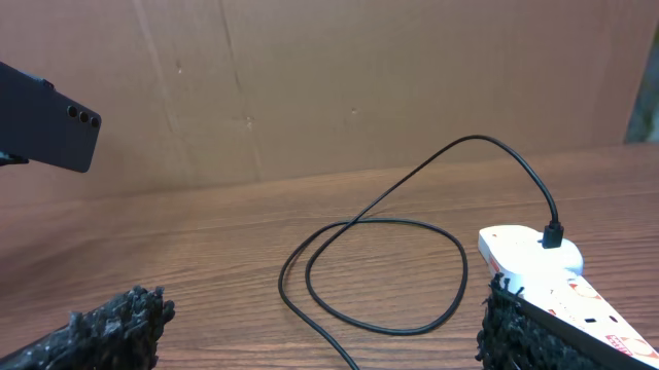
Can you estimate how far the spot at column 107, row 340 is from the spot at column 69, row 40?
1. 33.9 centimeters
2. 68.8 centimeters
2.
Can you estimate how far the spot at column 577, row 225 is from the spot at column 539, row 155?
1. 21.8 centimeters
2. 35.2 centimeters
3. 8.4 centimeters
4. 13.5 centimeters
1.
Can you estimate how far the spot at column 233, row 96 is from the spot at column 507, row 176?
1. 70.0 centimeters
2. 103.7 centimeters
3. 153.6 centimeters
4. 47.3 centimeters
4.
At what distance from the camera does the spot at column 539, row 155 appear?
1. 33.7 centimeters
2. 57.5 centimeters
2.
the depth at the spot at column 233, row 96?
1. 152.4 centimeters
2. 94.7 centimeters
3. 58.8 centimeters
3.
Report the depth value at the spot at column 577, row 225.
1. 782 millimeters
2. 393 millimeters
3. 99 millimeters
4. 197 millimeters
2.
